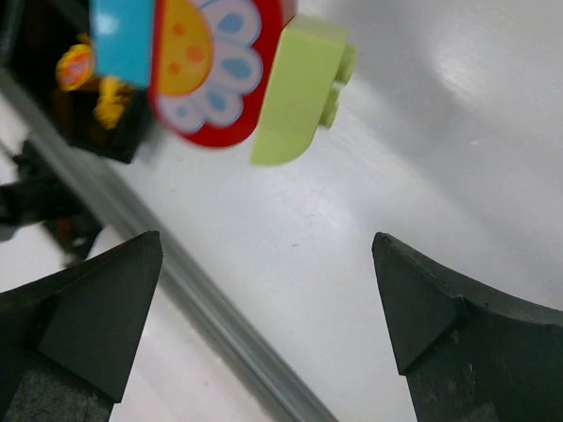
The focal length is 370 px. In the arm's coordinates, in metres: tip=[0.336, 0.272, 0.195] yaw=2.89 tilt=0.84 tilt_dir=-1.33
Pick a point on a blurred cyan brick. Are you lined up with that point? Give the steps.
Blurred cyan brick: pixel (121, 21)
Going straight down, the gripper lands at: (376, 185)
Offset right in the picture ~ -0.027 m
Offset up in the picture ~ 0.077 m
Picture right, in the arm's axes = (cos(yaw), sin(yaw)) = (cos(2.89), sin(2.89)) = (-0.969, 0.249)
Picture up, in the arm's axes = (-sin(yaw), cos(yaw)) = (-0.249, -0.969)
Move = offset right * picture right + offset up * picture up = -0.027 * (-0.969, 0.249) + 0.077 * (-0.249, -0.969) = (0.007, -0.081) m
Goal = tip + move = (0.336, 0.272) + (0.007, -0.081) = (0.343, 0.191) m
Distance to move = sqrt(0.007**2 + (-0.081)**2) = 0.081 m
Lined up (within 0.02 m)? 0.081 >= 0.02, so no
